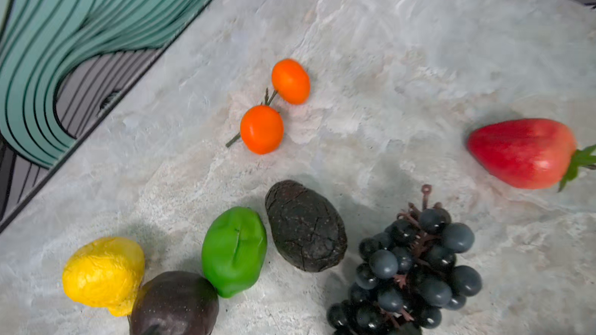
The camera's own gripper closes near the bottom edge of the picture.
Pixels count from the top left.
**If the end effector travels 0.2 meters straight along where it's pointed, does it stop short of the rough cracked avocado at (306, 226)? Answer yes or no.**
No.

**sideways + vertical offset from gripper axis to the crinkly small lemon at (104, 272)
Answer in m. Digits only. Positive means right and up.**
(-0.127, -0.045)

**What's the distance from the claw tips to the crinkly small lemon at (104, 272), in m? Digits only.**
0.155

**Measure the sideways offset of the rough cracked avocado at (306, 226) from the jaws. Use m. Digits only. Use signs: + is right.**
0.019

